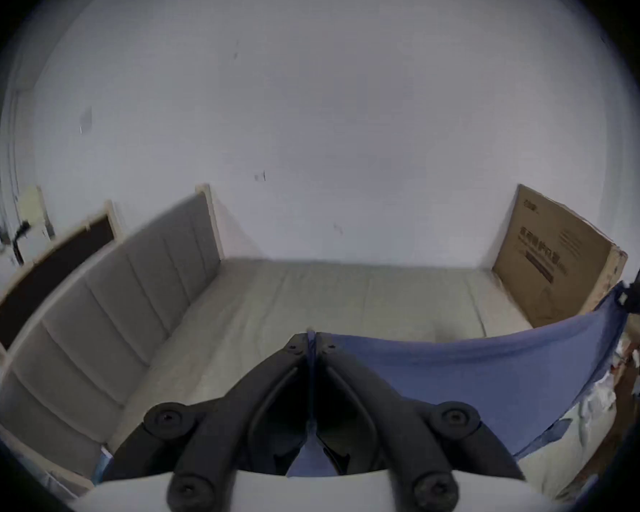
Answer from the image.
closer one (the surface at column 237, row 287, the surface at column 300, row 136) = the surface at column 300, row 136
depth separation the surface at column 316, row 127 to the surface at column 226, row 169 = 10.6 cm
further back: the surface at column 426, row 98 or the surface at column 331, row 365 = the surface at column 426, row 98
